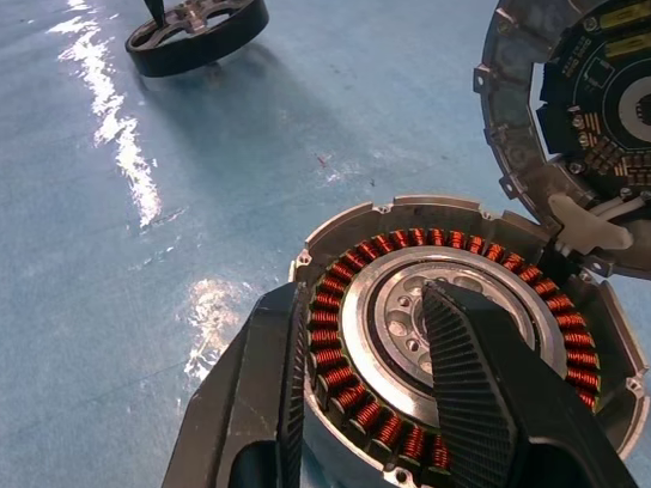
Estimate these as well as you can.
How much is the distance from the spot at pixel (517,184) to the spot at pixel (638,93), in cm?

4.2 cm

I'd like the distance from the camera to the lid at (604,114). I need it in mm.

121 mm

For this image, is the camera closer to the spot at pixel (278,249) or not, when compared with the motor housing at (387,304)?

no

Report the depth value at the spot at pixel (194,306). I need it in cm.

16.6 cm

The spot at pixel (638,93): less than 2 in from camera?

no

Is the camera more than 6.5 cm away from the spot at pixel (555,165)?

yes

